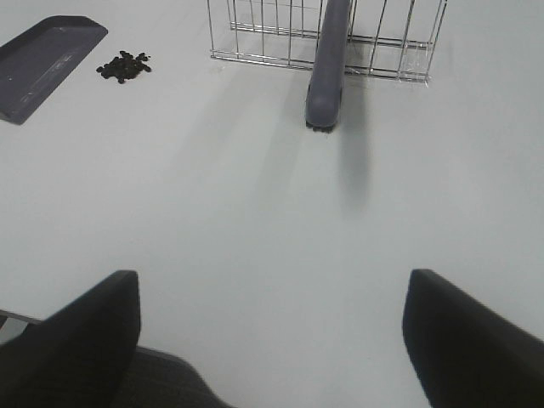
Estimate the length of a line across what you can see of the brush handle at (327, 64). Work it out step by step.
Physical span ≈ 3.4 cm
Edge pixels: (315, 62), (345, 67)
Span in the image = √((345 - 315)² + (67 - 62)²) = 30 px
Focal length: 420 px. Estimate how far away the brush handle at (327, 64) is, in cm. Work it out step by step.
Distance from the camera = focal length × physical span / span in the image = 420 × 3.4 / 30 = 47.6 cm
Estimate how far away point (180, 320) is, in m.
0.35
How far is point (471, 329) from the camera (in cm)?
8.8
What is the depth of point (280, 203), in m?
0.43
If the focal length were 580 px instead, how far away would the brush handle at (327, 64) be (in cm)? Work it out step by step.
Distance from the camera = focal length × physical span / span in the image = 580 × 3.4 / 30 = 65.7 cm
